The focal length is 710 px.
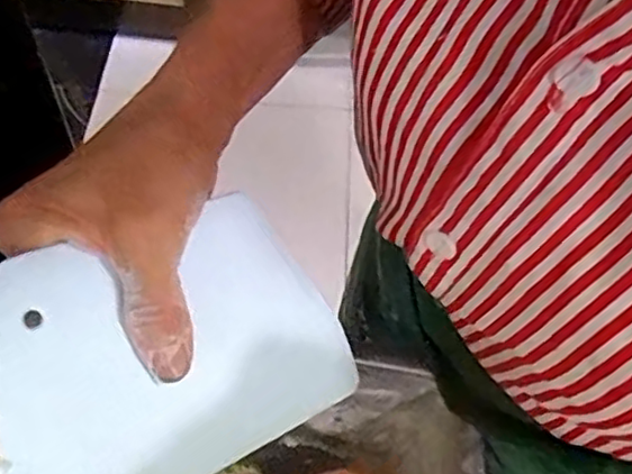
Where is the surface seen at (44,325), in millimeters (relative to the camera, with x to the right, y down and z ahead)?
(-96, 31, 251)

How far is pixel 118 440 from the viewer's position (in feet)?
0.85

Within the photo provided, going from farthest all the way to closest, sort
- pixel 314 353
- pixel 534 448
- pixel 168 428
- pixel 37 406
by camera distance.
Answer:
pixel 534 448, pixel 314 353, pixel 168 428, pixel 37 406

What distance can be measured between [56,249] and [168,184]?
0.05 metres

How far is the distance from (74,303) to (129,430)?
0.05m

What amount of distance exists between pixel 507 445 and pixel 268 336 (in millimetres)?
157

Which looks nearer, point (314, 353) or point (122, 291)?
point (122, 291)

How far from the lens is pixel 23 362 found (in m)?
0.24

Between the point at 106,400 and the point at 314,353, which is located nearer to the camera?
the point at 106,400

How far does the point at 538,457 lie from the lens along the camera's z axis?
14.78 inches

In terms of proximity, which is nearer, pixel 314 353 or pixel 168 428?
pixel 168 428

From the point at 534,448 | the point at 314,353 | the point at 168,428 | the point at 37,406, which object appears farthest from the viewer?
the point at 534,448

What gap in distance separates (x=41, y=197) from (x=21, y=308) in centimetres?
4.0

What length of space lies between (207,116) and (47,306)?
0.314 ft

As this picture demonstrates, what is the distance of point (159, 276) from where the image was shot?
0.26 m

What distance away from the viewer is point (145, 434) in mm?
264

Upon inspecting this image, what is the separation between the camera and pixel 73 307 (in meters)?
0.26

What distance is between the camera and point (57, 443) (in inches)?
9.69

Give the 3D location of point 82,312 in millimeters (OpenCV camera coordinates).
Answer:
(-85, 27, 259)

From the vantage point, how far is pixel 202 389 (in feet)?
0.92

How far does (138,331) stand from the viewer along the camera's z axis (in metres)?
0.26

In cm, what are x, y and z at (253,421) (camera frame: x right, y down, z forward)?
(-2.5, 7.4, 28.9)

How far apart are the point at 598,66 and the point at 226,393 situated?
182mm
